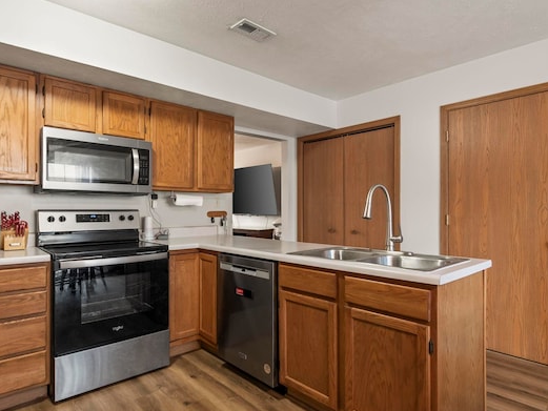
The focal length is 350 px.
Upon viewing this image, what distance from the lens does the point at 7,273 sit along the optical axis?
6.16ft

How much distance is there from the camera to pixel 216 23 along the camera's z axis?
7.69 feet

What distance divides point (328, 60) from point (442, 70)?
108 centimetres

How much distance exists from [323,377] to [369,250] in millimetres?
838

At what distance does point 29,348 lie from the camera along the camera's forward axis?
6.42ft

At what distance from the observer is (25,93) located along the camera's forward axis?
88.4 inches

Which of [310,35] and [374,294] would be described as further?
[310,35]

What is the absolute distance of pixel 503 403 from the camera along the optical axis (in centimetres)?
219

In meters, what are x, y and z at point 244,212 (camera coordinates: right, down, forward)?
(-0.55, 0.14, 6.33)

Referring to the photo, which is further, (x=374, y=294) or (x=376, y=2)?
(x=376, y=2)

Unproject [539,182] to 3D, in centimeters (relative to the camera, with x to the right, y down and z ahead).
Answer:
(199, -17, 278)

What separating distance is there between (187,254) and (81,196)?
98cm

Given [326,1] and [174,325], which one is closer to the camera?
[326,1]

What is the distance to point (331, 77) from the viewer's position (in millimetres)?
3360

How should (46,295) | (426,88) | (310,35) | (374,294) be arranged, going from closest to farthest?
(374,294), (46,295), (310,35), (426,88)

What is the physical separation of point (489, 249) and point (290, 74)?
2280 mm

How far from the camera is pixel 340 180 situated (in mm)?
4099

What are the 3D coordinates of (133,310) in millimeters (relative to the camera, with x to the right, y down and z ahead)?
(-980, 731, 2365)

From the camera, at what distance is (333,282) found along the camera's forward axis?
6.11 ft

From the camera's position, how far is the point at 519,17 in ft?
7.85

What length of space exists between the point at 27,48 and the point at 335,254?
2257 mm

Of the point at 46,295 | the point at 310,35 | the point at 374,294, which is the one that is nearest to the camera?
the point at 374,294

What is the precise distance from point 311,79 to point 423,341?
2610 millimetres
